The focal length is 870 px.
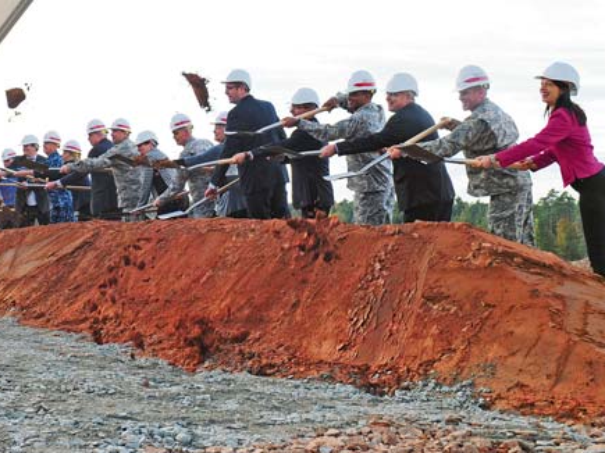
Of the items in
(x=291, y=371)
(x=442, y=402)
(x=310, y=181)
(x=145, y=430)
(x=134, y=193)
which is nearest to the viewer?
(x=145, y=430)

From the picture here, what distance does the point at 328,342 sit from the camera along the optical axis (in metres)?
6.64

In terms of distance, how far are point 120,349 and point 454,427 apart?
11.9 ft

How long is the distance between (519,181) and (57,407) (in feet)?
13.3

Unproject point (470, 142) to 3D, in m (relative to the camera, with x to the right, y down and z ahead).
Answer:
(1.36, -0.68, 7.17)

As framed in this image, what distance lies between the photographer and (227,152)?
9724 millimetres

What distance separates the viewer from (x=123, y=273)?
930cm

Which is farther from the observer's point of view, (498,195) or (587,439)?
(498,195)

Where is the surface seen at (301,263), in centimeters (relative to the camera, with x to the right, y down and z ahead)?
(-1, 32, 758)

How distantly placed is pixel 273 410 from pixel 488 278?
2.02 meters

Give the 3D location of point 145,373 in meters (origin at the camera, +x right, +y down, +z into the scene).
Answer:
(-1.14, 1.06, 6.25)

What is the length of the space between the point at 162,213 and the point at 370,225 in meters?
5.40

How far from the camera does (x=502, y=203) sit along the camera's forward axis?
283 inches

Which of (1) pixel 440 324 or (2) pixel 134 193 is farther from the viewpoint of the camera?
(2) pixel 134 193

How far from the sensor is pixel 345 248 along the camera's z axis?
7.31 m

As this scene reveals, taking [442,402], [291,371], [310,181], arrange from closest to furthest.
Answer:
[442,402], [291,371], [310,181]

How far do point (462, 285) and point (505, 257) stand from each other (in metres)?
0.37

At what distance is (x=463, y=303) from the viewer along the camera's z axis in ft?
20.3

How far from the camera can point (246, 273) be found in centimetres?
791

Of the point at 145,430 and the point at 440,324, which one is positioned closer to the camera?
the point at 145,430

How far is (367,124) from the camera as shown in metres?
8.34

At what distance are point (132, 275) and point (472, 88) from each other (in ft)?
13.3

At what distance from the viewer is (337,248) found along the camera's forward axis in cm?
736
